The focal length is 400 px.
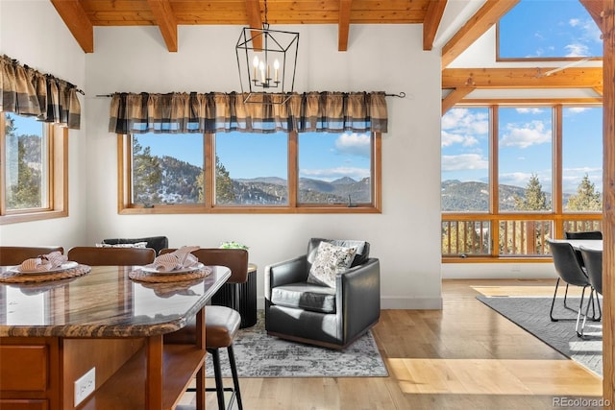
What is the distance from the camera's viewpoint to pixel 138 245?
13.0 ft

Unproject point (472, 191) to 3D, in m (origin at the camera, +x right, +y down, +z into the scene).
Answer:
(2.53, -0.21, 6.12)

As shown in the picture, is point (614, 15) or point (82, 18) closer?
point (614, 15)

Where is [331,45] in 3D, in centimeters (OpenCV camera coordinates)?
(26, -179, 446)

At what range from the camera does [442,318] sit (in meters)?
4.14

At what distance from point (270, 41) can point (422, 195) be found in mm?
2435

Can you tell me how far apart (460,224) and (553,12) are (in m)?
3.39

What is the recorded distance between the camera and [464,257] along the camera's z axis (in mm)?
6074

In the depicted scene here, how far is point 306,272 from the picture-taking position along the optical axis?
4.01 meters

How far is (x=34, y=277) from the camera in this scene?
1504mm

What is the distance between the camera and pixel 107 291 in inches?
53.7

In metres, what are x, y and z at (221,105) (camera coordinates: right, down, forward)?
(-0.94, -1.10, 4.37)

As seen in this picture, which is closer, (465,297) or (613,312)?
(613,312)

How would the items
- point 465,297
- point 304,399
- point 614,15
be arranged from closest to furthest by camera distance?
point 614,15, point 304,399, point 465,297

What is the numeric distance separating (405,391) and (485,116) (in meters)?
4.79

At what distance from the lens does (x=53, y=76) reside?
152 inches

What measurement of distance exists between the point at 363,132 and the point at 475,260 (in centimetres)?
296

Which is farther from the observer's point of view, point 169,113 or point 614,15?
point 169,113

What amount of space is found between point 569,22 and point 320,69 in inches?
163

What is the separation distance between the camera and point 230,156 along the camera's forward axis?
465cm

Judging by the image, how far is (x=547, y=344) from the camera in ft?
11.2

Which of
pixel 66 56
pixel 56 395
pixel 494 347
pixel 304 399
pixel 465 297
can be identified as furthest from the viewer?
pixel 465 297

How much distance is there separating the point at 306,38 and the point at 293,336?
3.17m
